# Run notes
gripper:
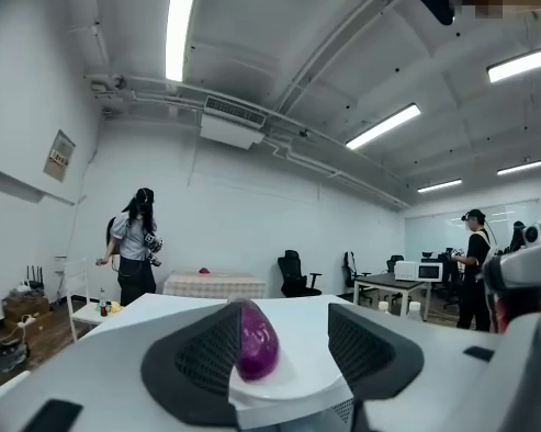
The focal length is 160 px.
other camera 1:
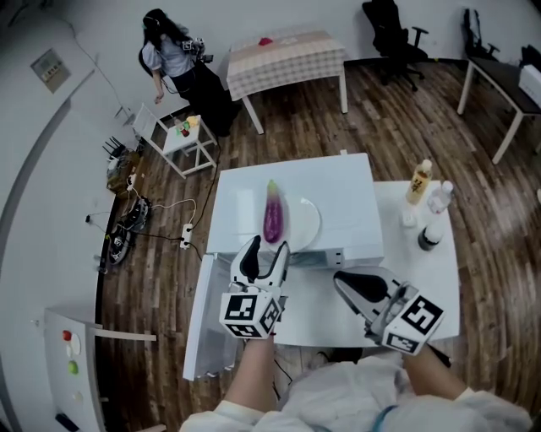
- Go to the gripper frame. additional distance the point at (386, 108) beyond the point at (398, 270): 0.50 m
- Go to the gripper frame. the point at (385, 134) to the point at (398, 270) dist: 3.00 m
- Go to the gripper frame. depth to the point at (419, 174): 4.15 m
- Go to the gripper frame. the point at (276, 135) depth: 2.76 m
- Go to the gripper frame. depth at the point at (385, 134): 3.04 m
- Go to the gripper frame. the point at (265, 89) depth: 2.28 m
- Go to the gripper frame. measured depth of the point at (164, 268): 2.26 m
